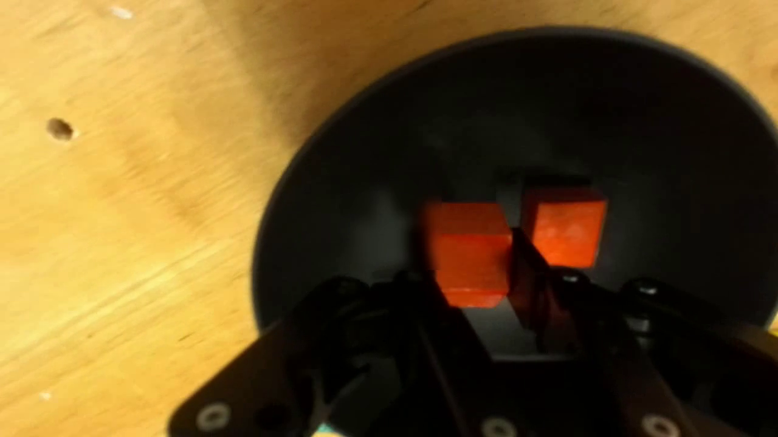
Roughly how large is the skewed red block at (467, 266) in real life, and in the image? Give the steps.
Actual size ~ 3.9 cm
Endpoints: (467, 306), (468, 203)
Apparent size = sqrt((468 - 467)**2 + (306 - 203)**2) = 103 px
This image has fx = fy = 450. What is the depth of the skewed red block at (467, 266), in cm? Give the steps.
Depth = focal length * actual size / apparent size = 450 * 3.9 / 103 = 17.0 cm
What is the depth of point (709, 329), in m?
0.103
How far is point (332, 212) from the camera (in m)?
0.185
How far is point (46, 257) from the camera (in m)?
0.205
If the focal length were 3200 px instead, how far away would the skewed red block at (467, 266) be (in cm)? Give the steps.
Depth = focal length * actual size / apparent size = 3200 * 3.9 / 103 = 121.2 cm
